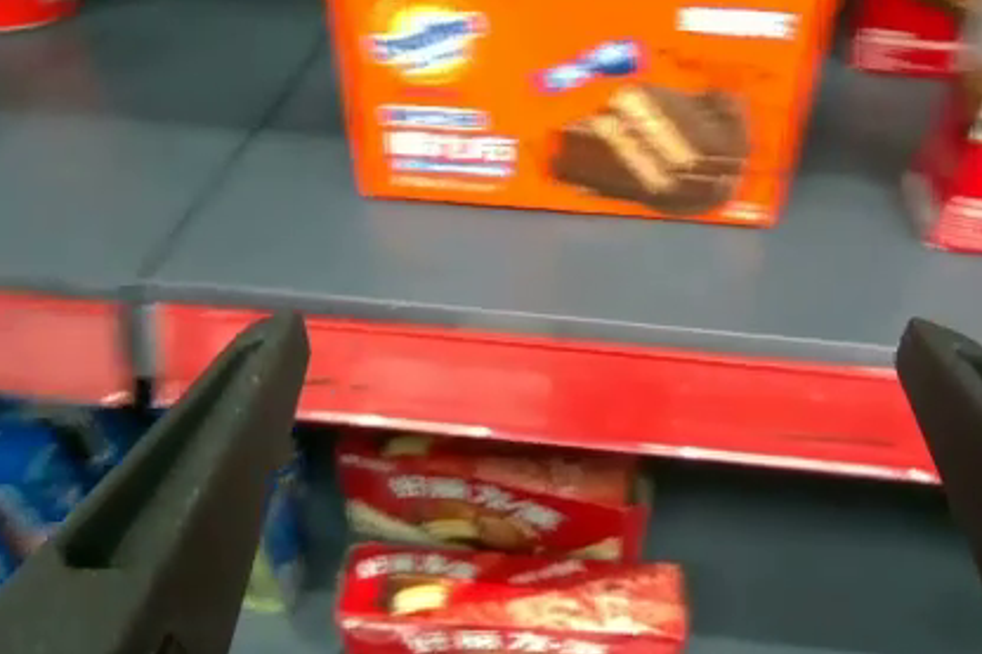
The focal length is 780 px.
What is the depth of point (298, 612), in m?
0.65
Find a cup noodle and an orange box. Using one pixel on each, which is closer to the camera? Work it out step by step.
Cup noodle: pixel (470, 622), depth ≈ 54.1 cm
Orange box: pixel (581, 69), depth ≈ 29.9 cm
Depths: 29.9 < 54.1
Closer to the camera: orange box
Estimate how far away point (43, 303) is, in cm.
29.9
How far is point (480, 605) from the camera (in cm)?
54.6
